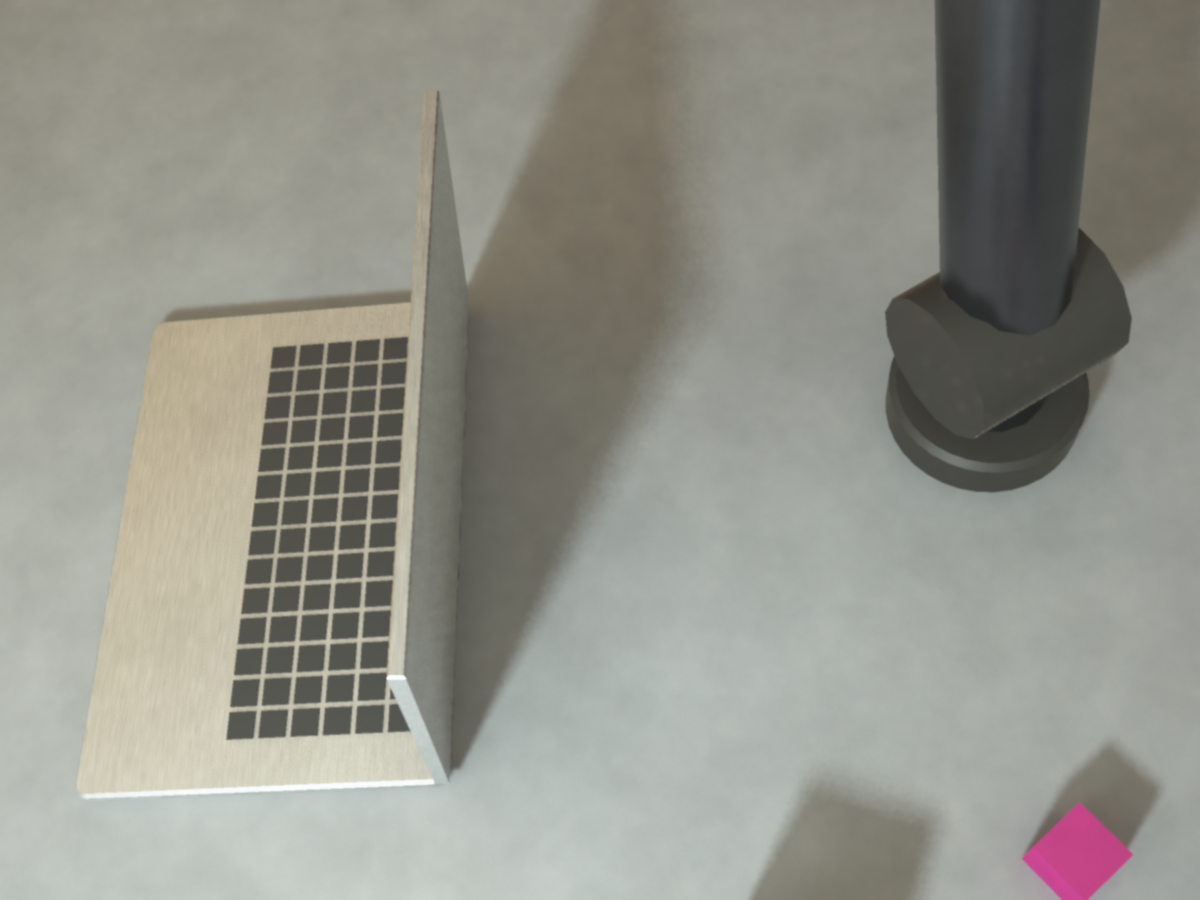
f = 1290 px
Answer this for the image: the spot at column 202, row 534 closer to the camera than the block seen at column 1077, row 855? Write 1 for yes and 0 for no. 0
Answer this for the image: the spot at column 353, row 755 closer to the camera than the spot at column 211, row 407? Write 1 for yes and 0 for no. 1
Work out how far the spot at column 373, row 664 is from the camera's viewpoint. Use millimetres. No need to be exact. approx. 749 mm
